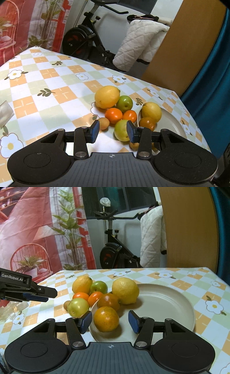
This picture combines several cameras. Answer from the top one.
A grasp on the lemon at column 107, row 96 requires a jaw opening of about 62 millimeters.
Given the wooden panel at column 179, row 47 and the cream plate at column 172, row 125, the farther one from the lens is the wooden panel.
For the larger green fruit at column 121, row 130 versus the white quilted cloth at column 138, row 43, the deeper object is the white quilted cloth.
